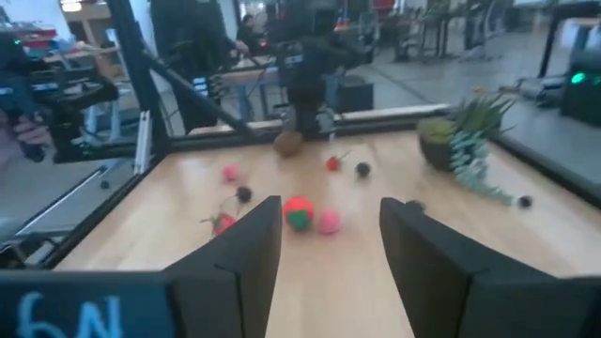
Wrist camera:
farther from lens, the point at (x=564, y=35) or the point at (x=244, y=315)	The point at (x=564, y=35).
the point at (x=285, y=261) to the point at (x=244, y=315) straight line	11.6 inches.
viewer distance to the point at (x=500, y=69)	141.0 inches.
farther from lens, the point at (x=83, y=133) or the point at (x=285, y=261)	The point at (x=83, y=133).
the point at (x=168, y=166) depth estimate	25.5 inches.
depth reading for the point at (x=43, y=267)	15.1 inches.
